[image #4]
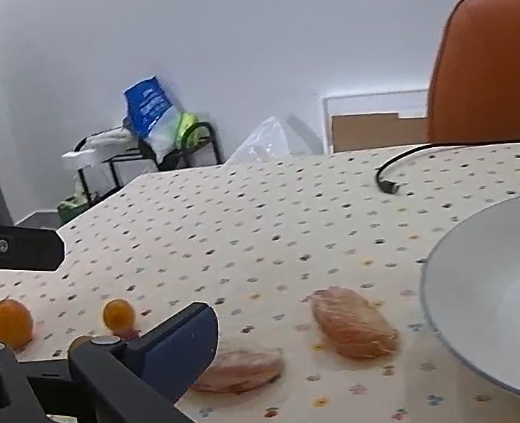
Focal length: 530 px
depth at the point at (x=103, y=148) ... 212.5 centimetres
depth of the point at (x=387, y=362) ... 26.5 centimetres
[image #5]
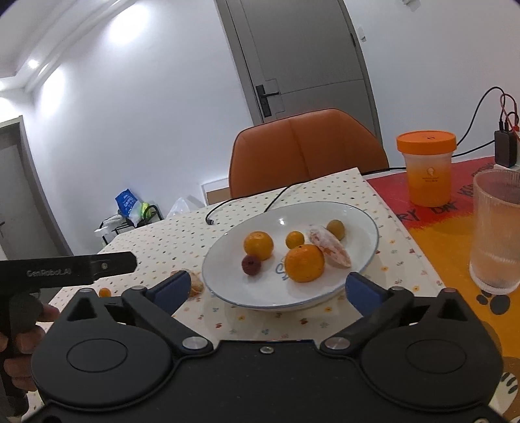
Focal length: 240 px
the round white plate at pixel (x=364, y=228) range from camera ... 26.6 centimetres
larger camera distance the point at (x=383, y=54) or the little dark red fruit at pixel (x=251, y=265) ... the point at (x=383, y=54)
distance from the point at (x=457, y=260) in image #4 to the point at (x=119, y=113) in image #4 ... 218.5 centimetres
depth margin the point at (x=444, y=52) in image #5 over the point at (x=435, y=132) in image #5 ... 24.3 centimetres
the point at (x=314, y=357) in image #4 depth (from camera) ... 28.7 centimetres
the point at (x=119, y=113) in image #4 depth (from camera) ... 228.7 centimetres
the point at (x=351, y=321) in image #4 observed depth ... 27.9 centimetres
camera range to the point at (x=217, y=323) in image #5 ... 23.6 centimetres
